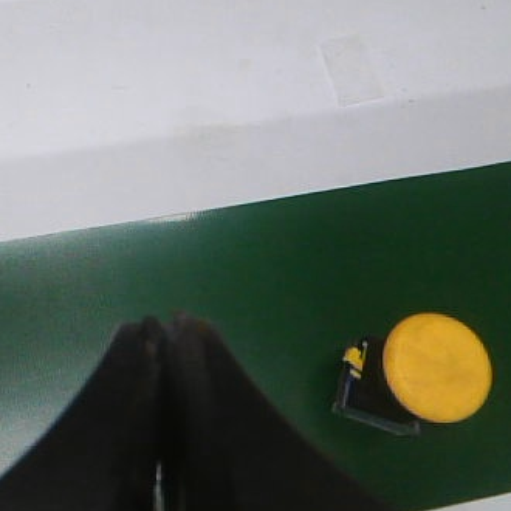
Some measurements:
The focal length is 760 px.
Is the gripper opening of 0.06 m too narrow to fit around the yellow button? True or false?
False.
Should the yellow button be moved right or left so that it lands in the horizontal middle of the photo?
Left.
